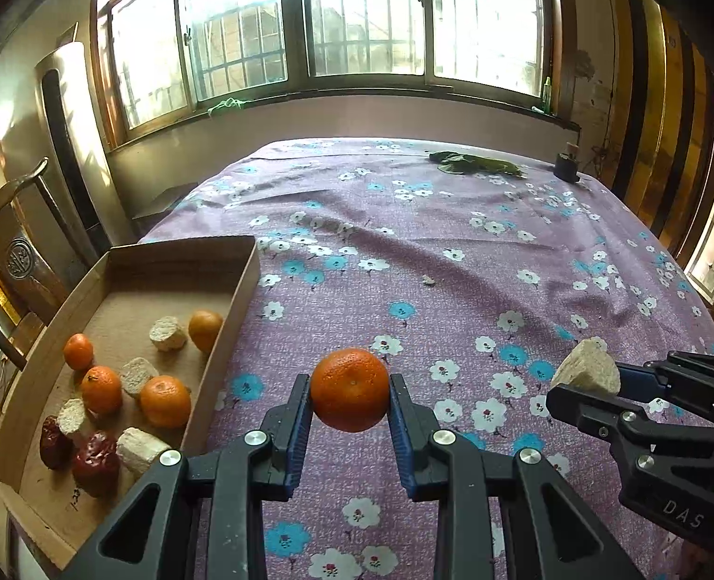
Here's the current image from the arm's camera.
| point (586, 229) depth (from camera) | 32 cm |
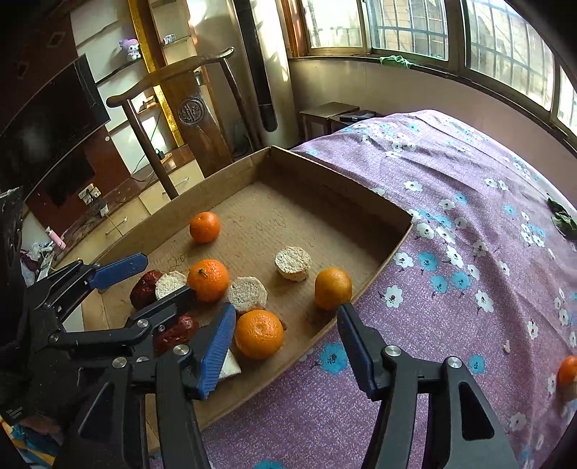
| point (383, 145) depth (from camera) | 32 cm |
